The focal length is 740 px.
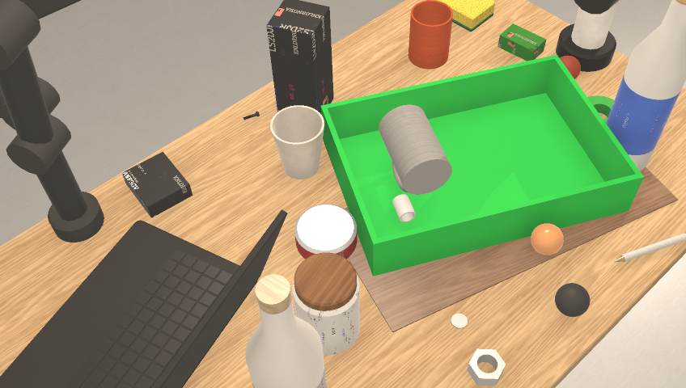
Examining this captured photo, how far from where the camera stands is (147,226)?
1042 mm

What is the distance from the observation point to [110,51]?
2229 mm

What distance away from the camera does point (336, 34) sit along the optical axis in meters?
2.255

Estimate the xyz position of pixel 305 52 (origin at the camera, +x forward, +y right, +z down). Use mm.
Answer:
(1060, -54, -202)

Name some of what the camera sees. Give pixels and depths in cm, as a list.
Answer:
- can (326,231): 99.8 cm
- jar (328,300): 83.5 cm
- bottle (283,342): 67.8 cm
- cup (295,131): 110.5 cm

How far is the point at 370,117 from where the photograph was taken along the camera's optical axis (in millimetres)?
1131

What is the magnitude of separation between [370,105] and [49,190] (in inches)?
18.37

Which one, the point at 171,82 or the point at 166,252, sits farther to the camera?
the point at 171,82

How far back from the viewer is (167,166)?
1.091 meters

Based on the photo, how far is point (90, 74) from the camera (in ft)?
7.105

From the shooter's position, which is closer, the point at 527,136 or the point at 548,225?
the point at 548,225

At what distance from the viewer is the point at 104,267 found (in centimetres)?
100.0

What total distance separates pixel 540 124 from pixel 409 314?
0.399 m

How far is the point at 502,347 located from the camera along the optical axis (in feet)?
3.039

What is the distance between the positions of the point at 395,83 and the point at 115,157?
1.007 metres

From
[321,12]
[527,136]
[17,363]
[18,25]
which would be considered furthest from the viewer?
[527,136]

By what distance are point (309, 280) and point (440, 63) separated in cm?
54.8

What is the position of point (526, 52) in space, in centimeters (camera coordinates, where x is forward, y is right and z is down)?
(124.7, 30.8, -23.8)
